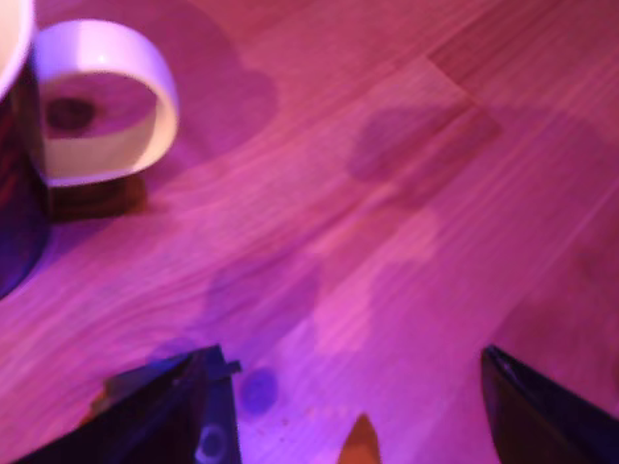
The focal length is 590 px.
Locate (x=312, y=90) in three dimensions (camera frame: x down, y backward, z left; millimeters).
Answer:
(-54, -228, -1)

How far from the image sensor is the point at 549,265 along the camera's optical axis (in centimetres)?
21.9

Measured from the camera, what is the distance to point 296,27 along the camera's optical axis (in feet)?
0.788

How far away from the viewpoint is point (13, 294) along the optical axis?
16.7 cm

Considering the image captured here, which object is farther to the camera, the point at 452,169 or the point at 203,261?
the point at 452,169

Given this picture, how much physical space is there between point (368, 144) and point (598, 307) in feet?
0.338

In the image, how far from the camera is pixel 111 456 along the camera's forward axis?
0.281 ft

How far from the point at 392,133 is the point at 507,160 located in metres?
0.049

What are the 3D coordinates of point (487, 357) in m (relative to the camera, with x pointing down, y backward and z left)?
(0.026, -0.122, -0.037)

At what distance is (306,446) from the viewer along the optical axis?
0.168 meters

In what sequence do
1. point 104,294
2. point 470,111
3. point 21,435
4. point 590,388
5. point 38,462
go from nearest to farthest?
point 38,462
point 21,435
point 104,294
point 590,388
point 470,111

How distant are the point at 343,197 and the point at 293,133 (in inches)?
1.19

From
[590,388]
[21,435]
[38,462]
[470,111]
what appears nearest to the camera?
[38,462]

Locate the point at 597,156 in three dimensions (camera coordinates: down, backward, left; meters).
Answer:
(-0.032, -0.252, -0.122)

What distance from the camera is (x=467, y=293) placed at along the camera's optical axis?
0.671 feet

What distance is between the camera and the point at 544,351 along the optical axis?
202 millimetres

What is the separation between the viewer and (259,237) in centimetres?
19.4

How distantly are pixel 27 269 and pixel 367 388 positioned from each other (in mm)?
104

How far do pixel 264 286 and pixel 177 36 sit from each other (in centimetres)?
10.3

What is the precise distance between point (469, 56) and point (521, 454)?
0.646 feet

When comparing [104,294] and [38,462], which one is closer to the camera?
[38,462]

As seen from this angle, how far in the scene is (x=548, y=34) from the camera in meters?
0.281
